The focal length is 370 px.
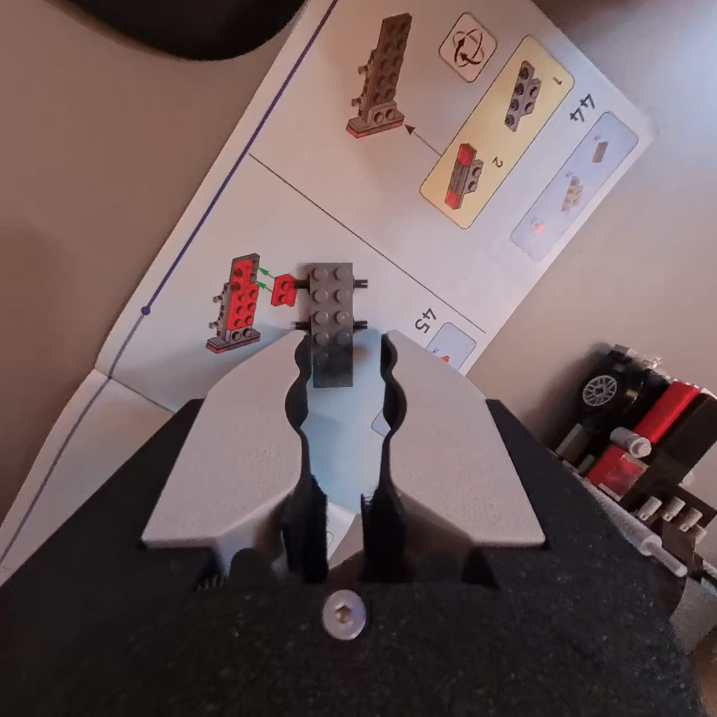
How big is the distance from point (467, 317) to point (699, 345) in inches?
4.29

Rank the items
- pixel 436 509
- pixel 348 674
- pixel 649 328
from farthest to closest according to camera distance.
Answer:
1. pixel 649 328
2. pixel 436 509
3. pixel 348 674

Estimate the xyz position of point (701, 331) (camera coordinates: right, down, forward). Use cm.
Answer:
(15.2, -1.2, 16.7)

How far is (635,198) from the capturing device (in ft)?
0.492

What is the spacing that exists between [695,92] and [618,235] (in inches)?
2.18

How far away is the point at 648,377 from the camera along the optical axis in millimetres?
146

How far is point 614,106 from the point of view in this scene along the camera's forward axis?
0.140m

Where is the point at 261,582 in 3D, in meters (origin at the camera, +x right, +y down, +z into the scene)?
(-0.015, 0.034, 0.056)

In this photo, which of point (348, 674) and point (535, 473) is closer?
point (348, 674)

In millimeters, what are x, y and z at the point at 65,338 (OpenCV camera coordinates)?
(-113, -8, 140)

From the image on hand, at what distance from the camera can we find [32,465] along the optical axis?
15.0 centimetres

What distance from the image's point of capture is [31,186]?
12.6 cm

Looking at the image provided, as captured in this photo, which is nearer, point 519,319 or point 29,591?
point 29,591

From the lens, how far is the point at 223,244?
137 millimetres

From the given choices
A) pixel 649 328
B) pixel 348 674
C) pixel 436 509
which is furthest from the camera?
pixel 649 328

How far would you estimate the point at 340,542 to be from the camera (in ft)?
0.571

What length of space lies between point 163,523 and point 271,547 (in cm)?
2.0

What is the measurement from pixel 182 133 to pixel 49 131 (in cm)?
4.3

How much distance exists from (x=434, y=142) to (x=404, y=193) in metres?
0.021

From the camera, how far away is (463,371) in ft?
0.525

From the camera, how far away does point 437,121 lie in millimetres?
135

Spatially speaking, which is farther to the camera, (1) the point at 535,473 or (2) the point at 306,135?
(2) the point at 306,135

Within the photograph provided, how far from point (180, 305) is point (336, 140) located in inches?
3.33
